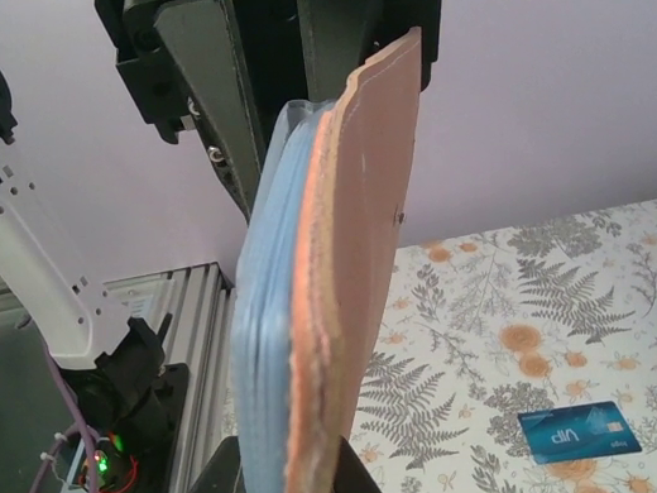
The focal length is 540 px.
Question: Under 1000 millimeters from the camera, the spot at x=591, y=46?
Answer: Yes.

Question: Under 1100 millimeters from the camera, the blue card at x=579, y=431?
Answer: Yes.

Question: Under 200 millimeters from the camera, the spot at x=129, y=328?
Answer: No.

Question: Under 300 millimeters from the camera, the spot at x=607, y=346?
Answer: No.

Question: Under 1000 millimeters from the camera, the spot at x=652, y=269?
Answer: Yes.

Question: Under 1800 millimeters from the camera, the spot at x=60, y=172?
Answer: Yes.

